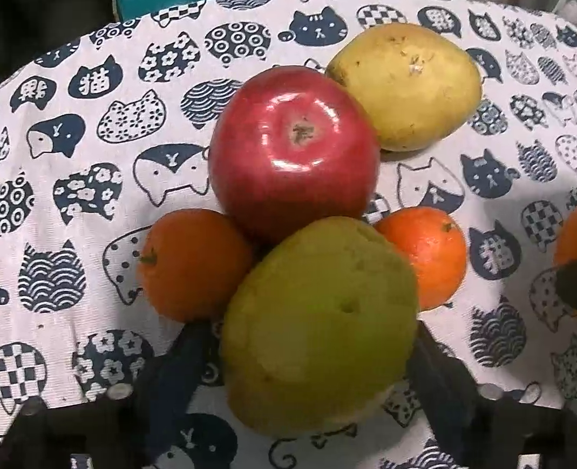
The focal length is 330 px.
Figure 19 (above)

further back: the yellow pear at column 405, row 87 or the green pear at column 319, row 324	The yellow pear.
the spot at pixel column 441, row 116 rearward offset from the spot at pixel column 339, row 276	2 inches.
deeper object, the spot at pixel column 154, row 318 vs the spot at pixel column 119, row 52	The spot at pixel column 119, row 52.
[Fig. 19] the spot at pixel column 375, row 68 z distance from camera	5 inches.
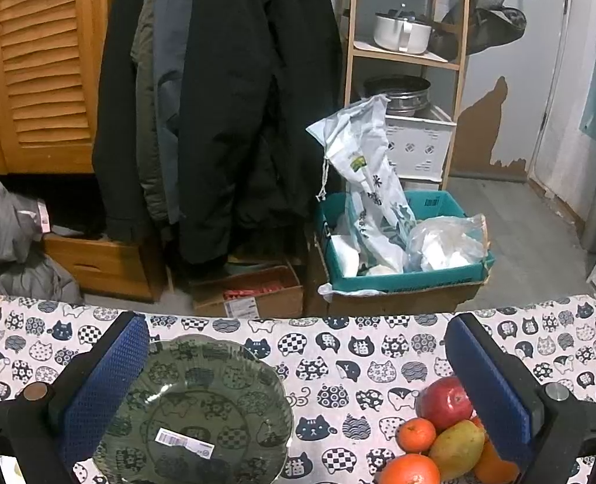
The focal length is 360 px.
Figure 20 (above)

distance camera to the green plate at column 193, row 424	16 inches.
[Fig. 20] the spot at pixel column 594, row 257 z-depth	50 inches.
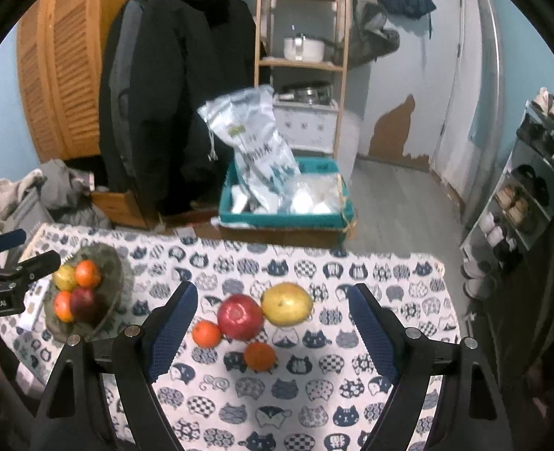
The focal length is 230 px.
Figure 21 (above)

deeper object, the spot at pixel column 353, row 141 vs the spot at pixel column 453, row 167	The spot at pixel column 453, row 167.
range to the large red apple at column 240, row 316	12 inches.
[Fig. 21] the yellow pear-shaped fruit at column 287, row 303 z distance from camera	13 inches.
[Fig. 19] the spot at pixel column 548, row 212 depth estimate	7 inches.
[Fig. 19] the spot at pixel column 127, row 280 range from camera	5 inches.
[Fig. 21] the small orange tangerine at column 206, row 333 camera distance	12 inches.
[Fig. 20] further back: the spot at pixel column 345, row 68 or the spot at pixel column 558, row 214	The spot at pixel column 558, row 214.
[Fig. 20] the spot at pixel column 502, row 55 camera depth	55 inches.
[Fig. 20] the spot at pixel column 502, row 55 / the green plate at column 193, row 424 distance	75 inches.
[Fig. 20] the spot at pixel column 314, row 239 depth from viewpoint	31 inches.
